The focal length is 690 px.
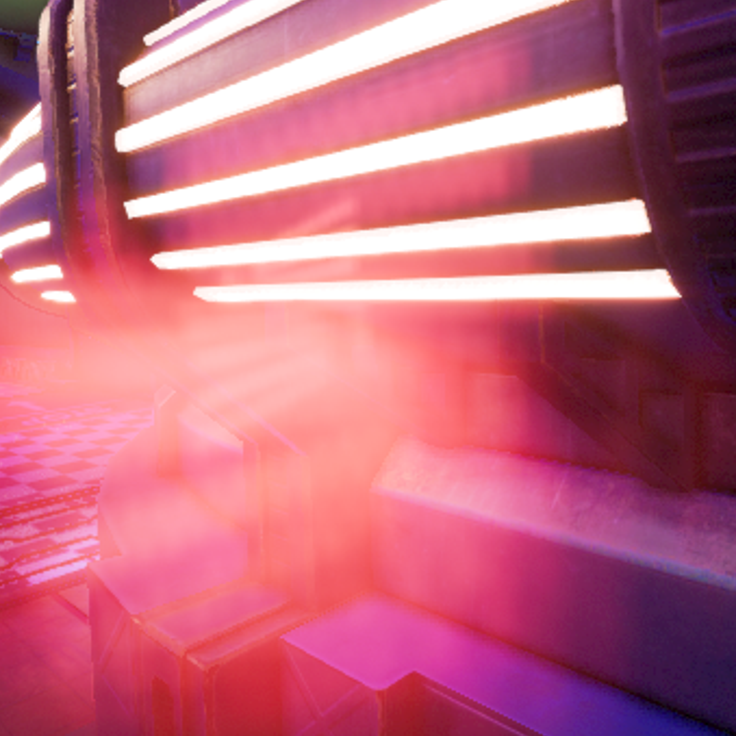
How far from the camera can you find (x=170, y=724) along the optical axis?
215 centimetres

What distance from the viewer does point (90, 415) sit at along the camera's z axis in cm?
2222

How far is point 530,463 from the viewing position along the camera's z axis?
2120 millimetres

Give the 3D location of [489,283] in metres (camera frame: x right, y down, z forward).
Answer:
(0.20, -0.15, 1.20)

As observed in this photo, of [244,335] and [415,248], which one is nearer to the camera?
[415,248]

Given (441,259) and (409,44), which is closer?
(409,44)

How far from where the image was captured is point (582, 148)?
0.90 metres

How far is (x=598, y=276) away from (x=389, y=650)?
53.4 inches

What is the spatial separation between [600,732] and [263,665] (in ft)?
2.92

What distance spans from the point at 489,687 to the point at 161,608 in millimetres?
1023

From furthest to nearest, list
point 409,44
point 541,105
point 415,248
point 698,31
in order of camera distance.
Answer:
point 415,248 → point 409,44 → point 541,105 → point 698,31

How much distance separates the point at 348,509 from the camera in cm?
229

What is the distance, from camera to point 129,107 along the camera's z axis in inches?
62.3

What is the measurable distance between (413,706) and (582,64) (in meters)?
1.67

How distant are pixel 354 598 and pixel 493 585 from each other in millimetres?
491

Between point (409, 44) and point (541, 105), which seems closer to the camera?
point (541, 105)

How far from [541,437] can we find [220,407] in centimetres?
96

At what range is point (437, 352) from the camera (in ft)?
6.84

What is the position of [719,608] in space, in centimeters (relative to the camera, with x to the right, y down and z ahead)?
(76, 52, 169)

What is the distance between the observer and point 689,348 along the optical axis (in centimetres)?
144

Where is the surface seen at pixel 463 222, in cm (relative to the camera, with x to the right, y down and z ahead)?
(14, -23, 108)

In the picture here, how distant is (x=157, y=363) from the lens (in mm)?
1987

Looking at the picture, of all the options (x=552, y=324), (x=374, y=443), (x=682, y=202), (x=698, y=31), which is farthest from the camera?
(x=374, y=443)
